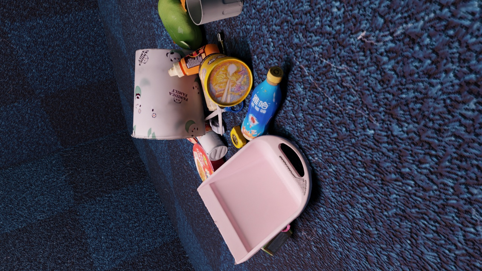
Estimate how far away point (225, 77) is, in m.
0.800
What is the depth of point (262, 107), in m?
0.731
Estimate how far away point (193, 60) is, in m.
0.898
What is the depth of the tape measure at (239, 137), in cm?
99.3
